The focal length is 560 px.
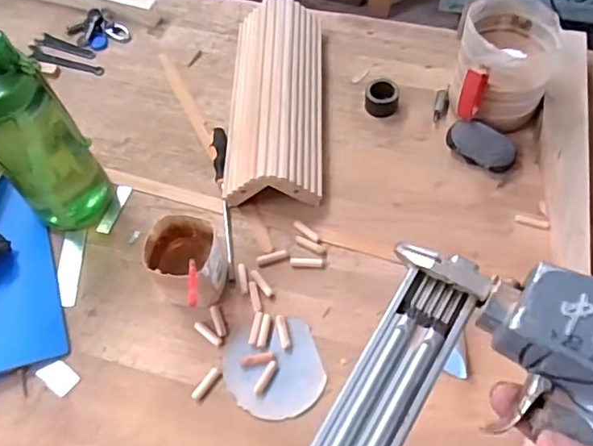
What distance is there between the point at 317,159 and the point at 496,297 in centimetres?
47.3

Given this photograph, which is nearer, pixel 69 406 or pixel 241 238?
pixel 69 406

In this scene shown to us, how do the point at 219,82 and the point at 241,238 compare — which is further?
the point at 219,82

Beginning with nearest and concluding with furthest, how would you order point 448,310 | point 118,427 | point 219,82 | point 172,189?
point 448,310 < point 118,427 < point 172,189 < point 219,82

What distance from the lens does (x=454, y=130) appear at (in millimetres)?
750

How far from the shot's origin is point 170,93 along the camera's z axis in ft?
2.788

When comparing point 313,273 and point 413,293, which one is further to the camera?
point 313,273

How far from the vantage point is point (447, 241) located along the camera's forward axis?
0.693 meters

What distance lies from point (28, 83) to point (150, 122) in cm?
26.2

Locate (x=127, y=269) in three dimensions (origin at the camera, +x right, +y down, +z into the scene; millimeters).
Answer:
(-214, 59, 704)

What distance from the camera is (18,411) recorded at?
2.031 ft

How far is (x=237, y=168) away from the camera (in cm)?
72.0

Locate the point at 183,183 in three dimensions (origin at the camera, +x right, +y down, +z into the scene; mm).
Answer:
(-155, -54, 767)

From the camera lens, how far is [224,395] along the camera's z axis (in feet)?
2.018

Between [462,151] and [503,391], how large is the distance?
1.684ft

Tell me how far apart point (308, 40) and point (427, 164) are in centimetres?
25.0

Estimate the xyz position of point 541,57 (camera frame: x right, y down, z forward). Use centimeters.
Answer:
(29.8, -20.1, 68.9)

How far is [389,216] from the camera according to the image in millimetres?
717

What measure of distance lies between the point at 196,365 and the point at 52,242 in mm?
265

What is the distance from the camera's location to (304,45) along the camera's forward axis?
0.806 meters

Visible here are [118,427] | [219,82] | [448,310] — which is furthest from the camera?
[219,82]

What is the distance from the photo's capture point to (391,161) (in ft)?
2.505

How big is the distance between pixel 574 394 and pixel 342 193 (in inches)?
19.40
